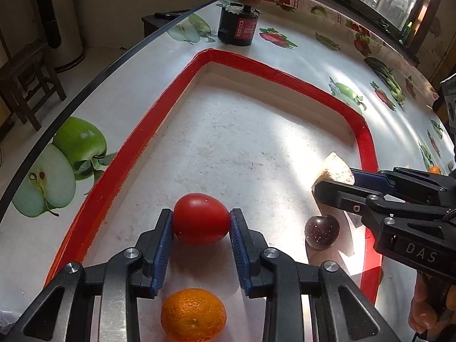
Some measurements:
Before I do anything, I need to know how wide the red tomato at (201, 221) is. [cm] 3.3 cm
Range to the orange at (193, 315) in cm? 7.7 cm
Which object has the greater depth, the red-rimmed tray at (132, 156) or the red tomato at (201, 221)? the red-rimmed tray
